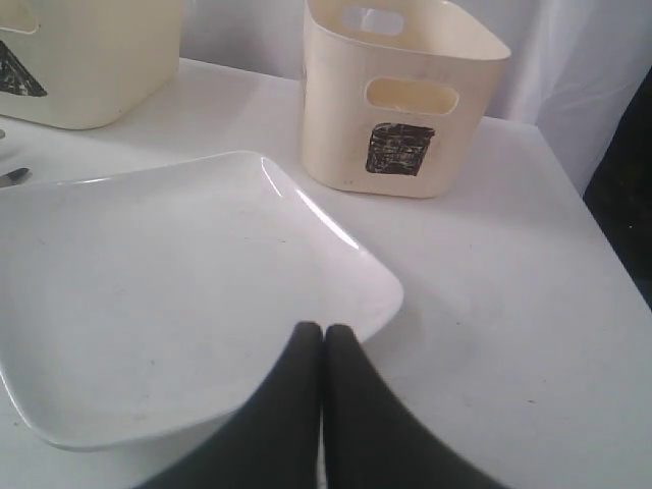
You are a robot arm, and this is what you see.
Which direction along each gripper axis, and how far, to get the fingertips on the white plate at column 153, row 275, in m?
Left 0.122 m, down 0.093 m, forward 0.230 m
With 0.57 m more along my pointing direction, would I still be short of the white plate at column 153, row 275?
No
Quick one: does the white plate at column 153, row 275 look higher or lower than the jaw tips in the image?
Higher
